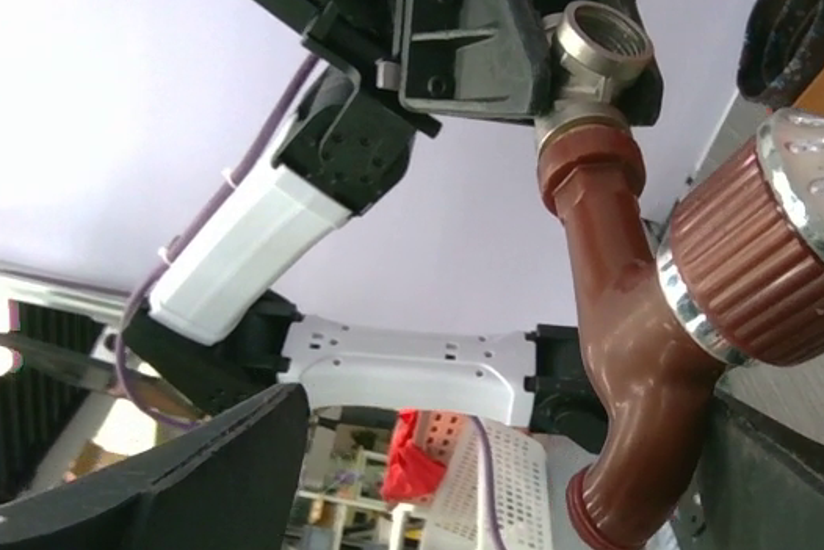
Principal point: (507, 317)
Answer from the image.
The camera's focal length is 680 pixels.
> The knob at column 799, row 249's position minus the fingertip position, in camera axes x right, y down, z forward, units of centimetres: what is it?
(4.5, -2.8, -5.1)
> To reach the curved spout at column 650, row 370, what x, y, z offset in centimetres should be added to the fingertip position? Axes are the camera's: x right, y down, z forward.
(2.9, -0.8, -2.8)
